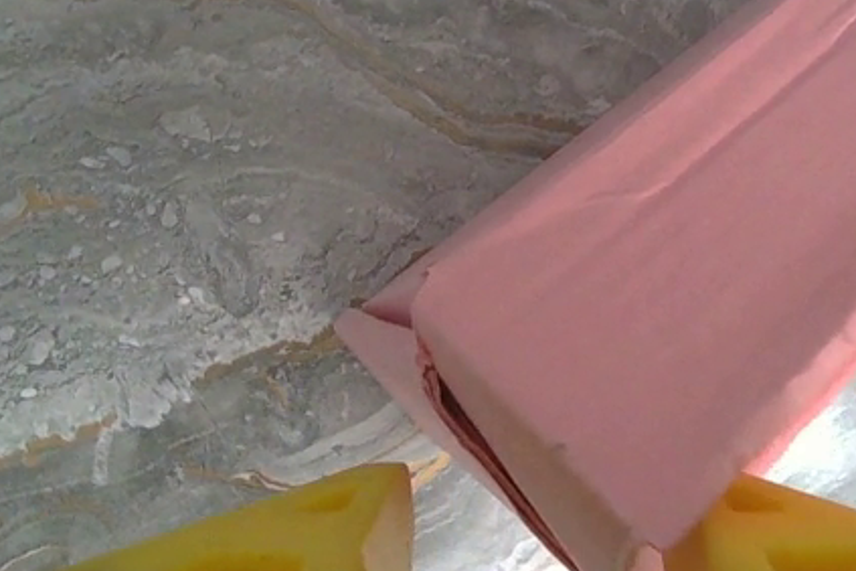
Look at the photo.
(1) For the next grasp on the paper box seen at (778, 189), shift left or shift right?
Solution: right
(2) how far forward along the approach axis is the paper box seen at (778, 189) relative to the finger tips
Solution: 1.7 centimetres
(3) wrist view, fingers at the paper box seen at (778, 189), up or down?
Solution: up
